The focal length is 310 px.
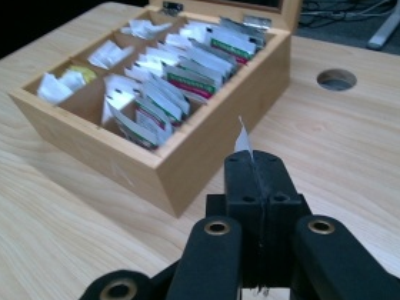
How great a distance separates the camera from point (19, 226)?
32.2 centimetres

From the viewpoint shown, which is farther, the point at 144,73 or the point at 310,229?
the point at 144,73

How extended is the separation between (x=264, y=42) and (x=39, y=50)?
17.64 inches

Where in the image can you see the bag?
(242, 139)

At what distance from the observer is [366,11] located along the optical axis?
1.832 m

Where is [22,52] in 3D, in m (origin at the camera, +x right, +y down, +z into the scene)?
(-0.323, -0.179, 0.596)

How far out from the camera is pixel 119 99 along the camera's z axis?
0.338 meters

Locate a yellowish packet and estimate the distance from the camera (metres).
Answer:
[85,72], 0.370 metres

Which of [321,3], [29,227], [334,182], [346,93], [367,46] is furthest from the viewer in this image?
[321,3]

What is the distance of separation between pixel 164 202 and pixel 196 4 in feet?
0.911

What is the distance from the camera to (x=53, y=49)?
1.920 ft

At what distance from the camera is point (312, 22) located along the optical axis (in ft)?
6.080

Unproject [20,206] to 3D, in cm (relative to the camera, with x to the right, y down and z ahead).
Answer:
(-18.7, 5.9, 34.0)

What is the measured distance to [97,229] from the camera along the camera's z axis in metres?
0.302

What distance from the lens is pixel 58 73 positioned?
0.381m

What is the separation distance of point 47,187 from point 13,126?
145 millimetres

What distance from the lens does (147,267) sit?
0.872 feet

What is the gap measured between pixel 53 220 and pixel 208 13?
30.8 centimetres

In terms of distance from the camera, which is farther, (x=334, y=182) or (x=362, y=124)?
(x=362, y=124)
